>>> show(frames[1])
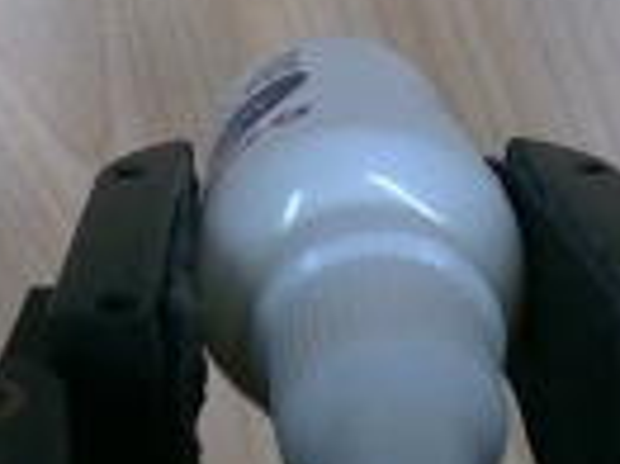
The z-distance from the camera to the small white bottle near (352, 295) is 0.077 m.
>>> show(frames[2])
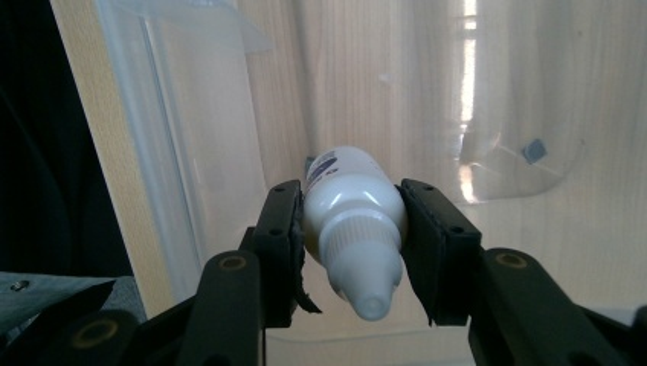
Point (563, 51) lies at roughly 0.162 m from the camera.
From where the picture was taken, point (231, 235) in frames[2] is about 0.193 m away.
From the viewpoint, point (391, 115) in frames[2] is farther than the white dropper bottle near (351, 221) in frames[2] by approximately 0.095 m.
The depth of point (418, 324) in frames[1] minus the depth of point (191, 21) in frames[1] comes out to -0.100 m.
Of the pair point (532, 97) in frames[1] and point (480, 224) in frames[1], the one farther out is point (532, 97) in frames[1].
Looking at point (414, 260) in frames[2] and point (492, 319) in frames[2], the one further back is point (414, 260) in frames[2].
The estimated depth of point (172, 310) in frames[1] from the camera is 0.078 m.
